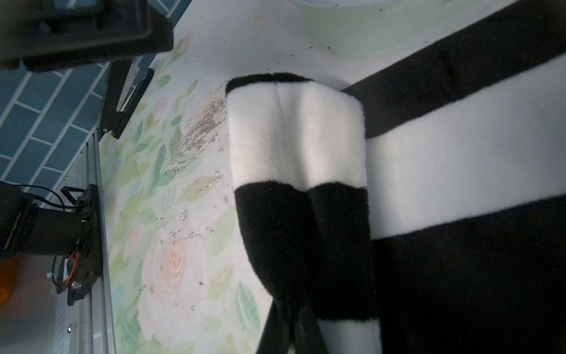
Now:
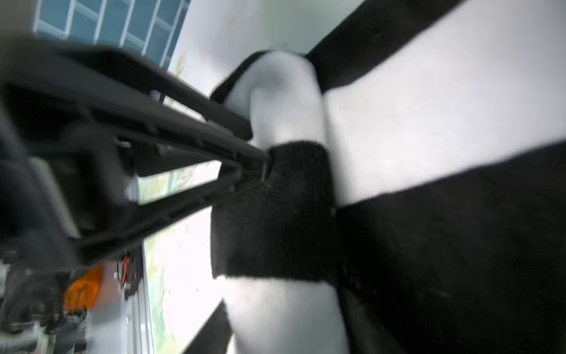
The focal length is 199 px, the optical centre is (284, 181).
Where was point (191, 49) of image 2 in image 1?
[200, 35]
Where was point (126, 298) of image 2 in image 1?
[71, 302]
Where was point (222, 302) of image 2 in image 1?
moved
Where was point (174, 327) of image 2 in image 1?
[159, 329]
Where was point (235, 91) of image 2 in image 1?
moved
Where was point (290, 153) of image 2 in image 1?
moved
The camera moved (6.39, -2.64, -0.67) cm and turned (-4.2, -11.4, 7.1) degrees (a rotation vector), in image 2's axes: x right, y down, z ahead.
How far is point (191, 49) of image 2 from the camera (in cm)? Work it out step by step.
Same point in image 1: (200, 35)
Lens distortion: small, but non-square pixels can throw off triangulation
Depth ≈ 37.4 cm
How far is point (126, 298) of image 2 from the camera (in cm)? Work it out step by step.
Same point in image 1: (71, 302)
Lens distortion: small, but non-square pixels can throw off triangulation
Depth ≈ 39.0 cm
